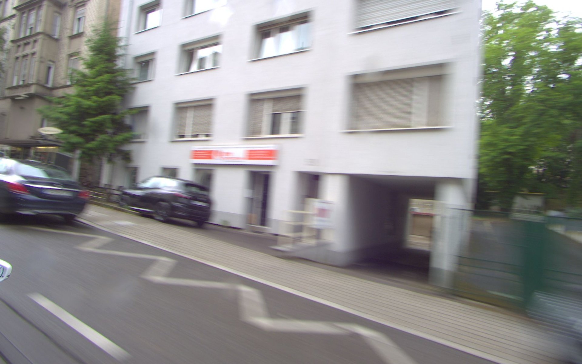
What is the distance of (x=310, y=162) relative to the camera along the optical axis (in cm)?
1093

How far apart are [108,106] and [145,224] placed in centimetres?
932

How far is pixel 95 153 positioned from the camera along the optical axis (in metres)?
14.4

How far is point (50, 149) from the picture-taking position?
18.2 meters

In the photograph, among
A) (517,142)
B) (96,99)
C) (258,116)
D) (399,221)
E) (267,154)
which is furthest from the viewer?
(517,142)

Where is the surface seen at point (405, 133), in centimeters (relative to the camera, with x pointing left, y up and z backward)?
(-338, 164, -895)

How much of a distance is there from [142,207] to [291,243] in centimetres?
581

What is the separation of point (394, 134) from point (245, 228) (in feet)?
22.4

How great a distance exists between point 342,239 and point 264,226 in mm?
5687

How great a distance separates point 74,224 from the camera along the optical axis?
7.81 m

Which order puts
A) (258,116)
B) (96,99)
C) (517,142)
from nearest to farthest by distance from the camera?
(258,116), (96,99), (517,142)

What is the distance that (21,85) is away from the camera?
2079 centimetres

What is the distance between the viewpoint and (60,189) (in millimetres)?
7162

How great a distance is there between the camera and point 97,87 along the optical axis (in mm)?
14772

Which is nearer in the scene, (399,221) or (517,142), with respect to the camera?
(399,221)

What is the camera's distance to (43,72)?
67.1 feet

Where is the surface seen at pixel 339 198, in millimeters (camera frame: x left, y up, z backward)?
(-1564, -268, -9838)

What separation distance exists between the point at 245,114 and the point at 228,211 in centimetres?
403

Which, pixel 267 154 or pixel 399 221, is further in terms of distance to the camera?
pixel 399 221

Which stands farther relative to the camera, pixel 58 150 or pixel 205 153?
pixel 58 150

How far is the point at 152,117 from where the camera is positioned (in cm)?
1563

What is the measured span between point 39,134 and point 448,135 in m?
24.9

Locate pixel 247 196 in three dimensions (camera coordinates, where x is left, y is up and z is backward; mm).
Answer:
(1869, -244, -12378)
